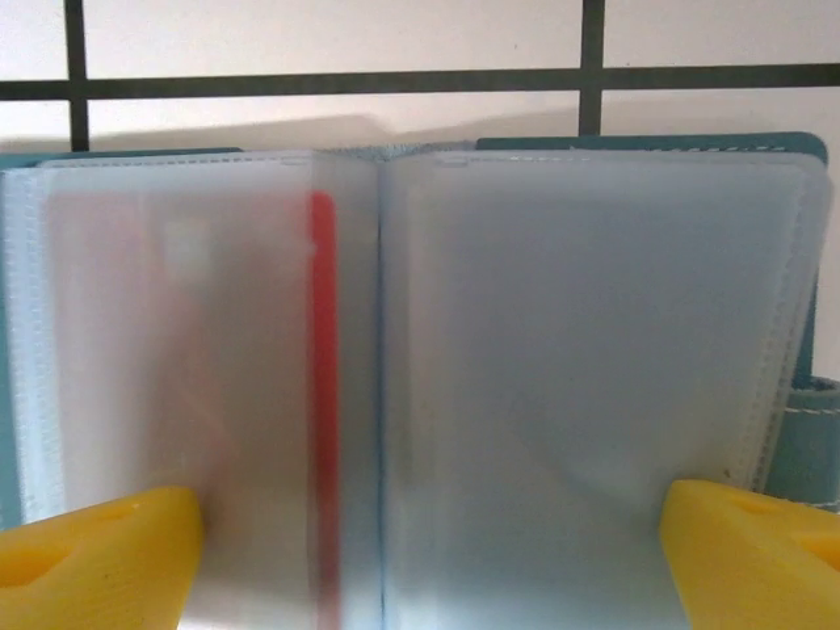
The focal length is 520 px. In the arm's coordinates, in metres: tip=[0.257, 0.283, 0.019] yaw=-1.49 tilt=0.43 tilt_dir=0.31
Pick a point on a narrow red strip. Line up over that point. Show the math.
Narrow red strip: at (323, 395)
Going straight down, the gripper lands at: (431, 511)
Gap right in the picture ≈ -0.017 m
Gap up in the picture ≈ 0.022 m
Picture right, in the arm's axes = (cos(yaw), sin(yaw)) = (cos(-1.49), sin(-1.49)) = (0.081, -0.997)
Picture up, in the arm's axes = (-sin(yaw), cos(yaw)) = (0.997, 0.081)
Move = gap right * picture right + gap up * picture up = -0.017 * (0.081, -0.997) + 0.022 * (0.997, 0.081) = (0.021, 0.019) m
Goal = tip + move = (0.257, 0.283) + (0.021, 0.019) = (0.278, 0.302) m
Length of the move = sqrt(0.021^2 + 0.019^2) = 0.028 m
Already lined up (within 0.02 m)? 0.028 >= 0.02, so no
